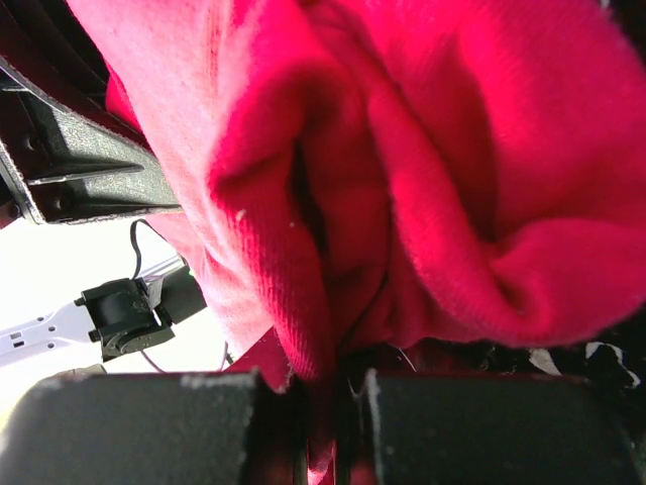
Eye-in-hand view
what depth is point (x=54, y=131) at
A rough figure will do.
17 cm
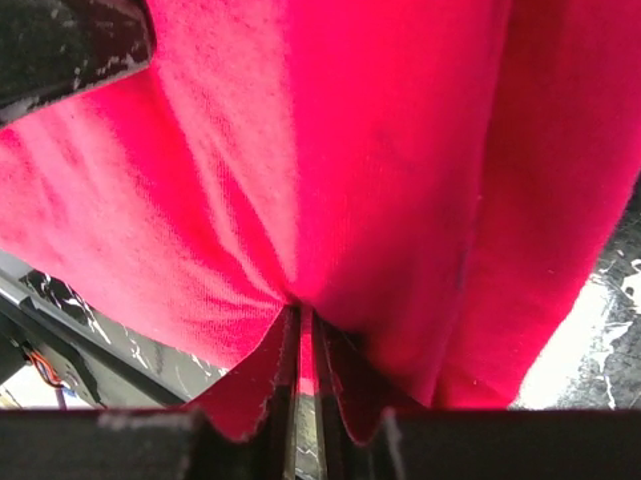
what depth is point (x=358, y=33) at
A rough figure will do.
8 cm
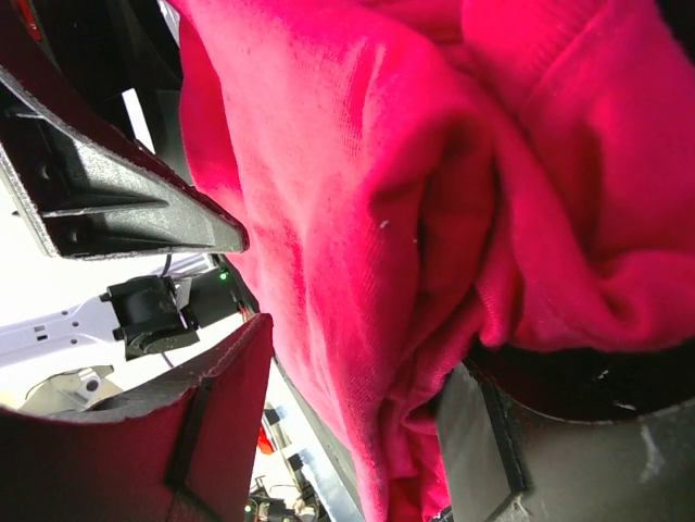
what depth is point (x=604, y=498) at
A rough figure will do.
5 cm
